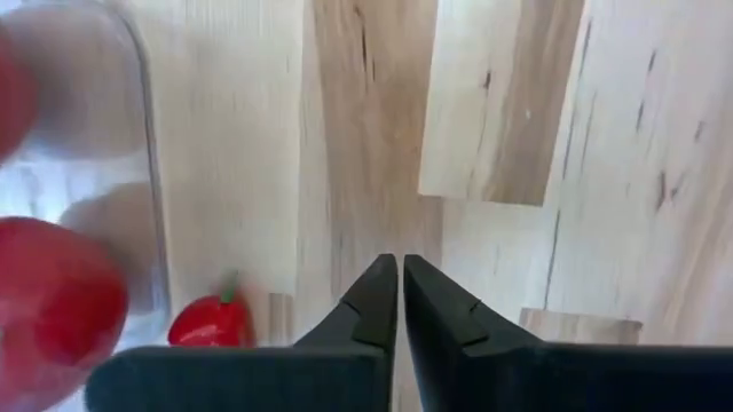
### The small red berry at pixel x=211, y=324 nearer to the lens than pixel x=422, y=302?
No.

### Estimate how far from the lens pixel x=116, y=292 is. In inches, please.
5.2 in.

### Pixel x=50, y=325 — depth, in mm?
109 mm.

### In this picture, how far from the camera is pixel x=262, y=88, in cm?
12.4 cm.

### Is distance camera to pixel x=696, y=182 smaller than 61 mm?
No.

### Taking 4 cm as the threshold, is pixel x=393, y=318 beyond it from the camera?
Yes.

